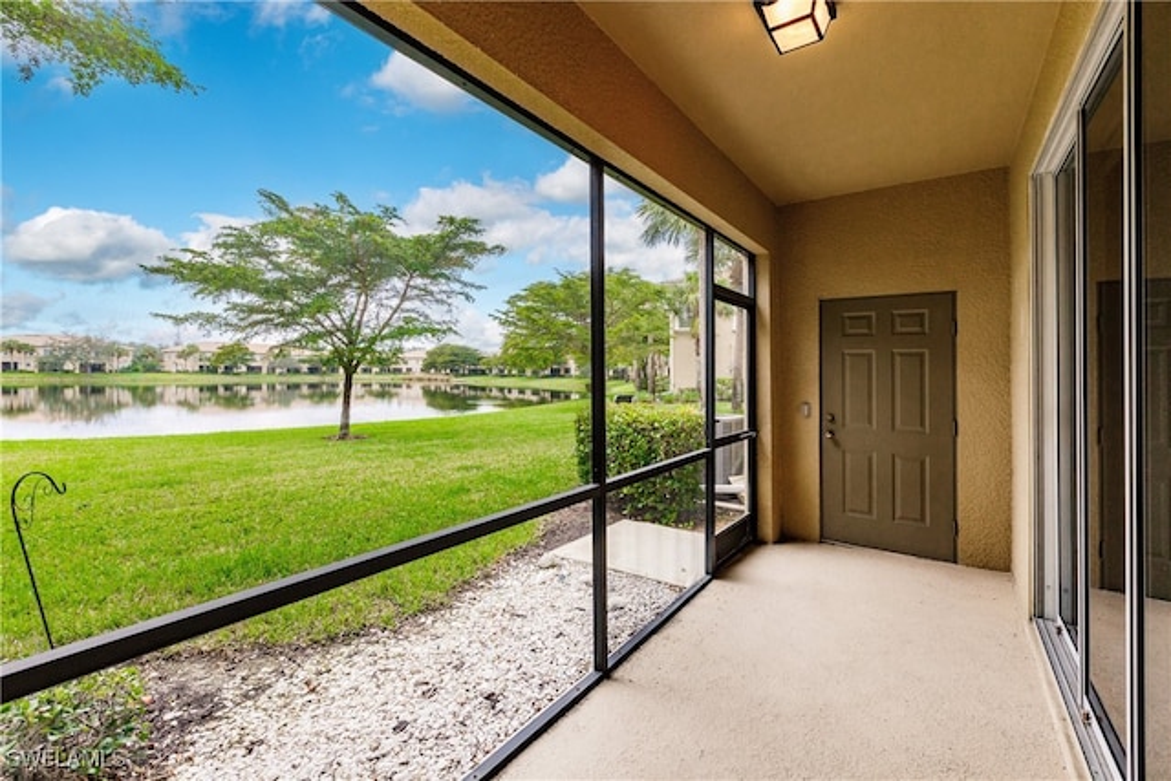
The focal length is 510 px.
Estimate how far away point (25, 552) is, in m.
0.922
